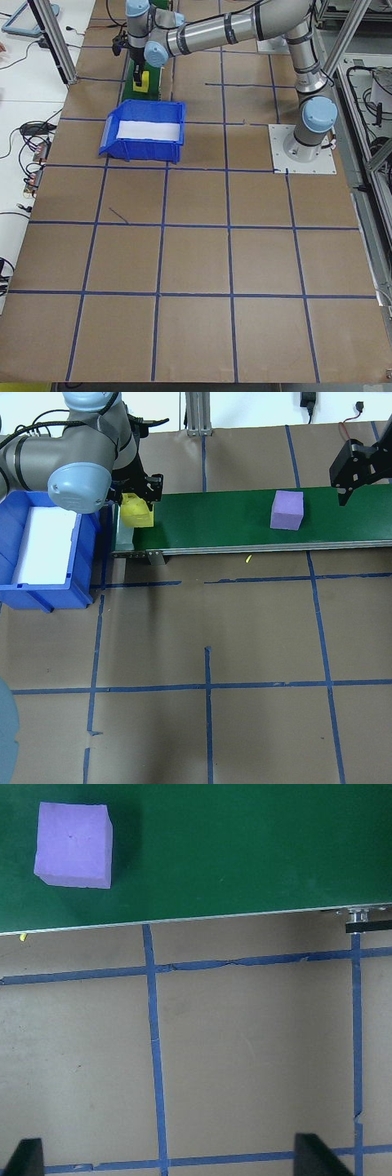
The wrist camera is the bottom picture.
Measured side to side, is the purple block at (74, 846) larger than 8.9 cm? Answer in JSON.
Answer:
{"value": false}
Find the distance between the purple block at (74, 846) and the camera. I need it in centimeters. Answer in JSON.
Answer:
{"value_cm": 35.6}
